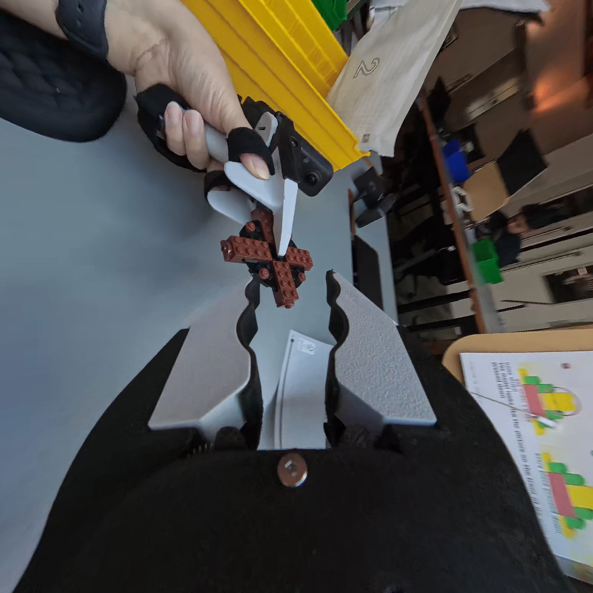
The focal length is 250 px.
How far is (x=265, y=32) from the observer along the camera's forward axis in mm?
267

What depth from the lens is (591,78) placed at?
4.702m

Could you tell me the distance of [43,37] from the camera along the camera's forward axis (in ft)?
0.626

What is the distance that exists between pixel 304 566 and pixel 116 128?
0.323m

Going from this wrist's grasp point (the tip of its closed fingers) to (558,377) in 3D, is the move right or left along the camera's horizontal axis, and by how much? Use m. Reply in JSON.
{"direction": "right", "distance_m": 0.302}

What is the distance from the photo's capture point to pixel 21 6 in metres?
0.158

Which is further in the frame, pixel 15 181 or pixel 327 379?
pixel 15 181

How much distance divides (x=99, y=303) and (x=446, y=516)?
0.229 metres

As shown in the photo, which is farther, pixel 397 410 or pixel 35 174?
pixel 35 174

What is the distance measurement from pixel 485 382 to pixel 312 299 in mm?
241

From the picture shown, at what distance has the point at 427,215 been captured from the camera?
13.764ft

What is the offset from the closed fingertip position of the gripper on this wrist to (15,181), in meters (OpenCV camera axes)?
(-0.192, -0.066, 0.019)

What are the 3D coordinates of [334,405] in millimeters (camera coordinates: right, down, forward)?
(11, 32, 73)

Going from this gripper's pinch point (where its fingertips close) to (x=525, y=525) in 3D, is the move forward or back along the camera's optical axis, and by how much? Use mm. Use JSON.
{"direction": "back", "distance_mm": 107}

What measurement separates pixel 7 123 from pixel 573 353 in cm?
56.8

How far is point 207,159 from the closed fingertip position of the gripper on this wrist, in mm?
141

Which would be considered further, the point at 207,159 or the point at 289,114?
the point at 289,114

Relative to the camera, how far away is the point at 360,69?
1.307 ft

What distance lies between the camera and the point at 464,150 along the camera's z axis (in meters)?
2.267

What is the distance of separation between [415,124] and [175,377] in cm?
273.2

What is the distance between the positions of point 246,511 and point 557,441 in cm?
38.1

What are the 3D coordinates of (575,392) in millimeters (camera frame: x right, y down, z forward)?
(308, 106, 274)

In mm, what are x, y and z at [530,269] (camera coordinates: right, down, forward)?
(3383, -387, 3602)

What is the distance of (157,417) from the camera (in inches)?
2.52

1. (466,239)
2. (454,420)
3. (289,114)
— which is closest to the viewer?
(454,420)

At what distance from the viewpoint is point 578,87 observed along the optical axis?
490.1 cm

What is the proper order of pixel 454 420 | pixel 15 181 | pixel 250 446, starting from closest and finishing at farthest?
pixel 454 420 → pixel 15 181 → pixel 250 446
